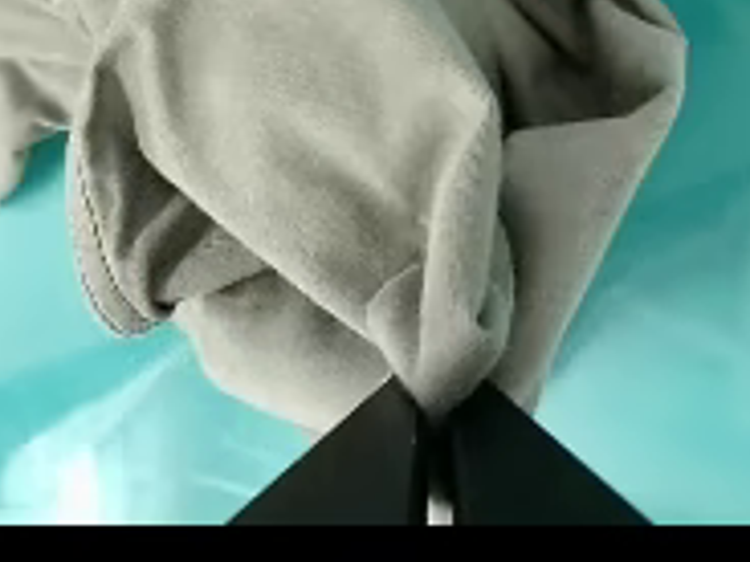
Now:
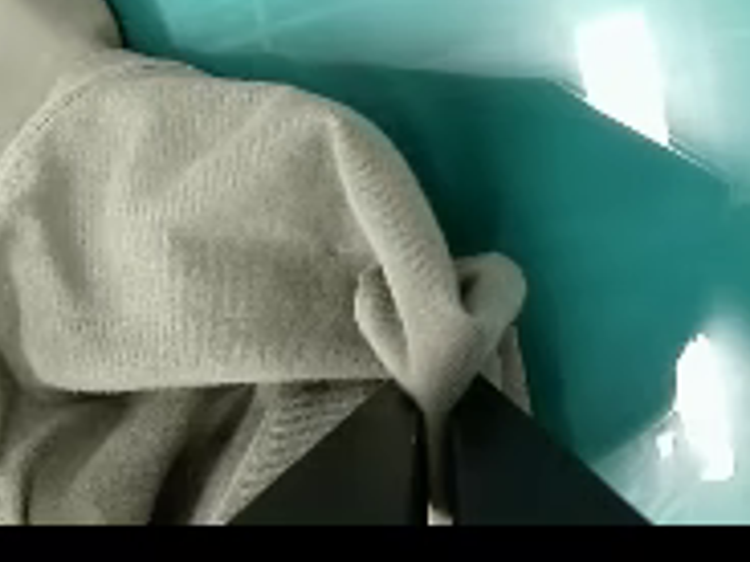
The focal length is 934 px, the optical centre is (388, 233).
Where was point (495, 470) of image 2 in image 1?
on the gripper
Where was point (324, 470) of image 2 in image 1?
on the gripper
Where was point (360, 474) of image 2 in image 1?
on the gripper
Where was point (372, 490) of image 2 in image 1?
on the gripper
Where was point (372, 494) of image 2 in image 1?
on the gripper
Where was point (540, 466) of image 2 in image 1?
on the gripper
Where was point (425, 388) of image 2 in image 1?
moved
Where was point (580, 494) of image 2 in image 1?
on the gripper
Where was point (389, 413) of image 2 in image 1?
on the gripper
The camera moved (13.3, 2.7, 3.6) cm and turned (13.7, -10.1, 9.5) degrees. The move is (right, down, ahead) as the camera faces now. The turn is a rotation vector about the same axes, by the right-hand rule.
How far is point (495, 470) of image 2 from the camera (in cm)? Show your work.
Match in image 1: it moves with the camera, so can't triangulate
Estimated depth ≈ 14.1 cm
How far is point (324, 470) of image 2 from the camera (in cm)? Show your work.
Match in image 1: it moves with the camera, so can't triangulate
Estimated depth ≈ 14.2 cm
